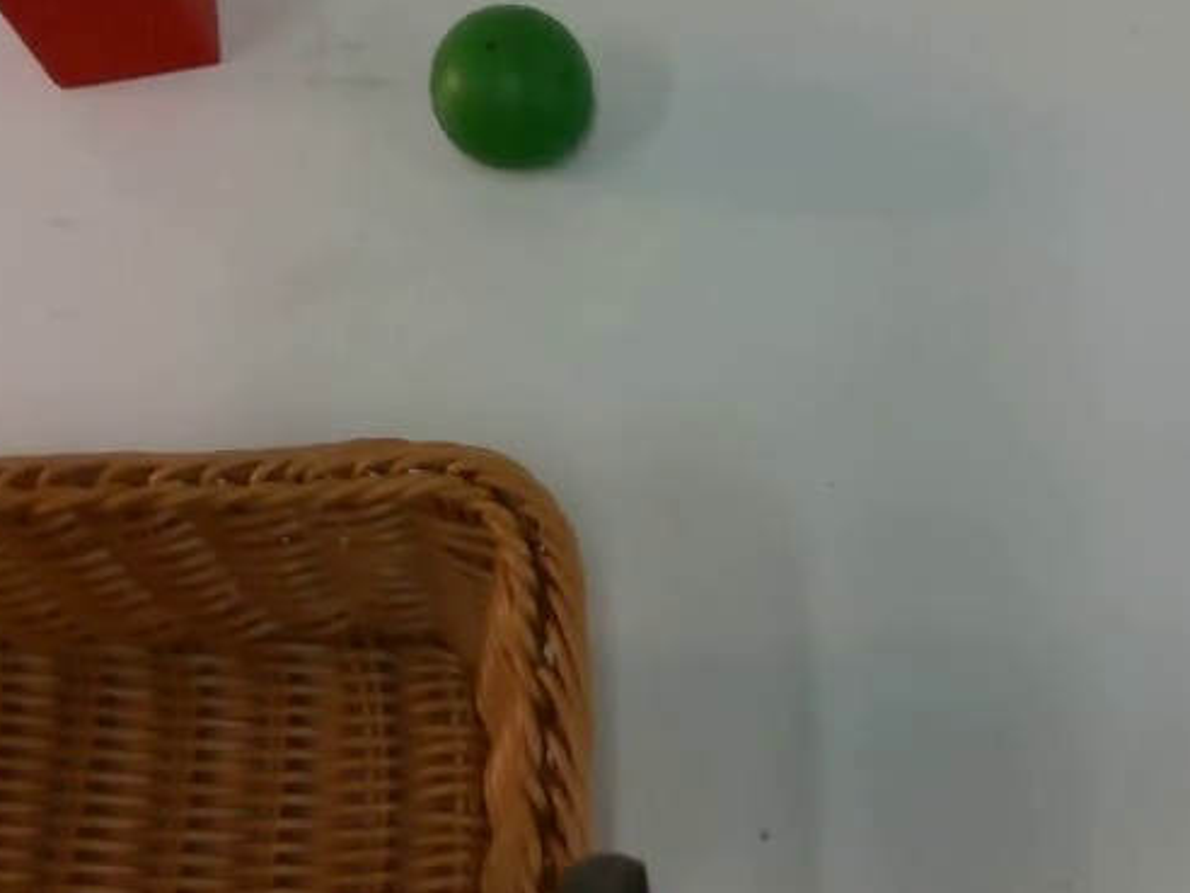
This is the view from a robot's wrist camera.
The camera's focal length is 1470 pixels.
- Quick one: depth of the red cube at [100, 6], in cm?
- It's 41.5 centimetres away.
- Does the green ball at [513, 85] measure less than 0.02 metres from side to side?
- no
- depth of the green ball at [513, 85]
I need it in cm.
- Estimated at 40.2 centimetres.
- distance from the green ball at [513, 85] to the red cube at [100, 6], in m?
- The distance is about 0.120 metres.
